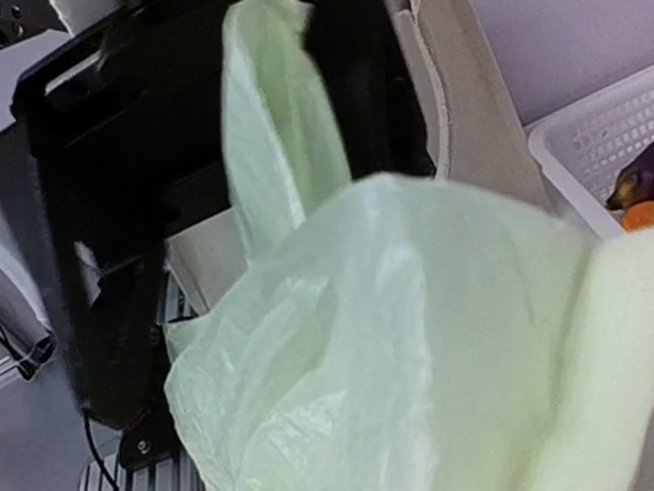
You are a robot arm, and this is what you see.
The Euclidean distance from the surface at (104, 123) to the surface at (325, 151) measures 6.9 cm.
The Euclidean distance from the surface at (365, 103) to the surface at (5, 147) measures 8.9 cm.
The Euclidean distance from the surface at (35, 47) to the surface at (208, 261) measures 32.1 cm.
